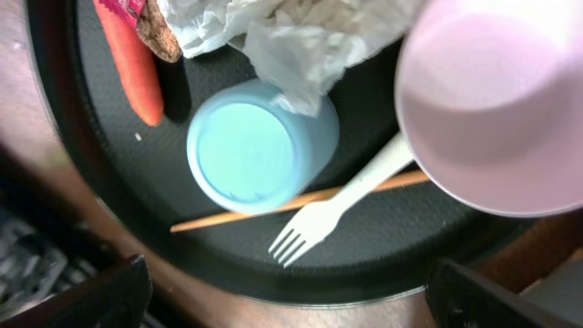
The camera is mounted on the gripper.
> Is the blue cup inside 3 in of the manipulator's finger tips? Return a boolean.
true
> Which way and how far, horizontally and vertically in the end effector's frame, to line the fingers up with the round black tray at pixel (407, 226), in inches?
right: 3.2 in and down: 2.1 in
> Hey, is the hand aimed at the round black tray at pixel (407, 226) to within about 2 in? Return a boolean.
false
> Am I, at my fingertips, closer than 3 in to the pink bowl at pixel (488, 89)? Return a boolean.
false
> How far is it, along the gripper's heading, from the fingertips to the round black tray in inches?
3.9 in
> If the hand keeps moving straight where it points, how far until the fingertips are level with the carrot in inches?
5.3 in
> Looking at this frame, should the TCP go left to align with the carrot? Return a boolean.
true
